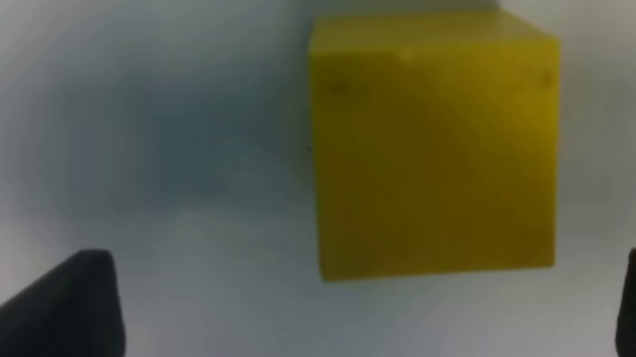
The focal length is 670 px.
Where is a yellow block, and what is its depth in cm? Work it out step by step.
Location: (430, 143)
Edge pixels: (312, 137), (557, 121)
Apparent size = √((557 − 312)² + (137 − 121)²) = 246 px
True size ≈ 4.1 cm
Distance from the camera = focal length × true size ÷ apparent size = 670 × 4.1 ÷ 246 = 11.2 cm
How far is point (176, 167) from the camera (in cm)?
15.1
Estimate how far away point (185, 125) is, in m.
0.149
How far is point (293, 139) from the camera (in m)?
0.150
